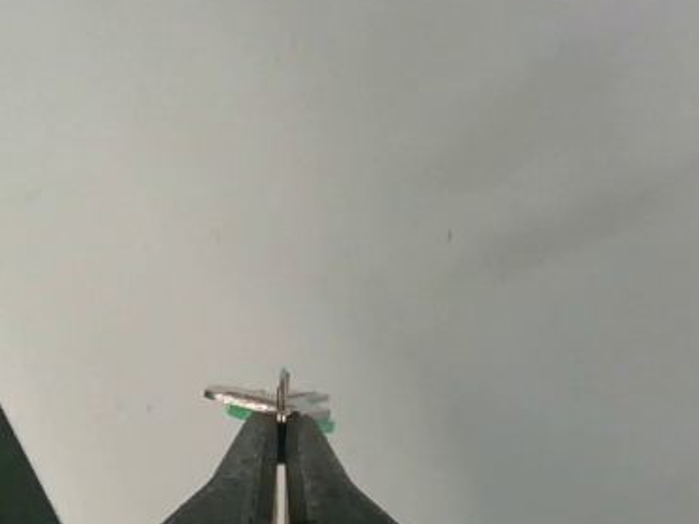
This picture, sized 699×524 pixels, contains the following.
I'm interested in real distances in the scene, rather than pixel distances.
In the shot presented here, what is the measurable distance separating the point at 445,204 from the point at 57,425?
155 mm

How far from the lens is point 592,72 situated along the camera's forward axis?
1.014ft

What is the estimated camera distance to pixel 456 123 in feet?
0.975

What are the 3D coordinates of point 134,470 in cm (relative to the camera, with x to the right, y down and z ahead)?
(-7.3, 7.1, 26.6)

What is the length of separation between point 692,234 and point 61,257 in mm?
229

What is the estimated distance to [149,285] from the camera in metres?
0.271

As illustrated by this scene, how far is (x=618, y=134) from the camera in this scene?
0.310 m

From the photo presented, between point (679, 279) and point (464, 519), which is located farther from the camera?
point (679, 279)

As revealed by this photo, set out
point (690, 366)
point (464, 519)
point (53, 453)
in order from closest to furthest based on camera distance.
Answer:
1. point (53, 453)
2. point (464, 519)
3. point (690, 366)

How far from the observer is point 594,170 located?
0.307m

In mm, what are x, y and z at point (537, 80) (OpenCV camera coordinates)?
(67, -65, 305)

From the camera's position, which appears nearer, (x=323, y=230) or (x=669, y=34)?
(x=323, y=230)

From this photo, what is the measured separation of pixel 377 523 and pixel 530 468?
0.218 m

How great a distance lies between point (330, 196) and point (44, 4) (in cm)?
11.5

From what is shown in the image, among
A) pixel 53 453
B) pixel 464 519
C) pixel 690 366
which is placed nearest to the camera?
pixel 53 453

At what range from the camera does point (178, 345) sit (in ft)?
0.892

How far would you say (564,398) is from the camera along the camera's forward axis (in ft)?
0.983

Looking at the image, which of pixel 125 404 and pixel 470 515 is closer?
pixel 125 404

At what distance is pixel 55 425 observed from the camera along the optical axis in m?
0.262

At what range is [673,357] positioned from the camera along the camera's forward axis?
1.016 feet

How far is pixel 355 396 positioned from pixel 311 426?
15.4 centimetres

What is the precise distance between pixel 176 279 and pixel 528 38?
0.153 metres

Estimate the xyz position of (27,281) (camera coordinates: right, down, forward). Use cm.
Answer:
(-10.7, 0.7, 26.3)
